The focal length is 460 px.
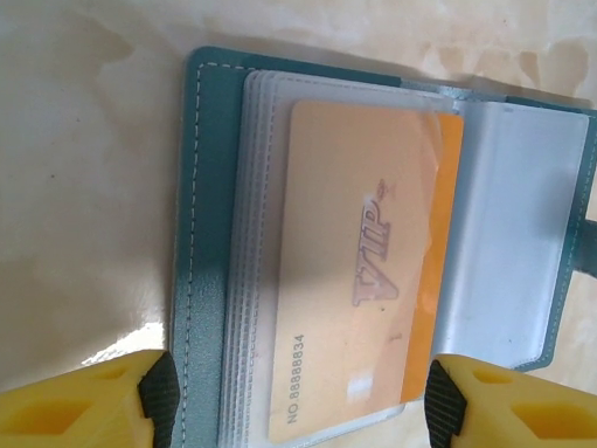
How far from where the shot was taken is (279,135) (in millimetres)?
96

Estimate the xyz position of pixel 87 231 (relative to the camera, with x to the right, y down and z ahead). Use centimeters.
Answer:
(-4.4, 0.1, 9.5)

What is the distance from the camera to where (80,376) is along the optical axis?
0.257 ft

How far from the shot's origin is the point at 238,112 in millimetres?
98

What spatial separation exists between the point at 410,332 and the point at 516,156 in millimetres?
64

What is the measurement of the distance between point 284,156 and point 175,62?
0.030 m

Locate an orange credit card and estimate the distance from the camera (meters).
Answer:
(362,273), 0.117 meters

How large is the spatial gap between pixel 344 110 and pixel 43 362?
0.085 metres

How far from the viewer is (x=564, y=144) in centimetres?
15.6

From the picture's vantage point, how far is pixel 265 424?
11.5cm

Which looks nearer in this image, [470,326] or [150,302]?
[150,302]

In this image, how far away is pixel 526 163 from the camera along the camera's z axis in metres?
0.146

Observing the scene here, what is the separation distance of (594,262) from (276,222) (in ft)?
0.455

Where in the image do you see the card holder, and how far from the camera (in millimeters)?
(205, 273), 103 millimeters

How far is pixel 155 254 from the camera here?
0.104 metres

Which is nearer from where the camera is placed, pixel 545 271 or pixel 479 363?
pixel 479 363

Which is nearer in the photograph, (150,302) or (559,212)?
(150,302)

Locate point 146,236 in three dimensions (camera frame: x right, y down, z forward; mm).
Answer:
(-34, 3, 102)

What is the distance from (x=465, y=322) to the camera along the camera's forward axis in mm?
150
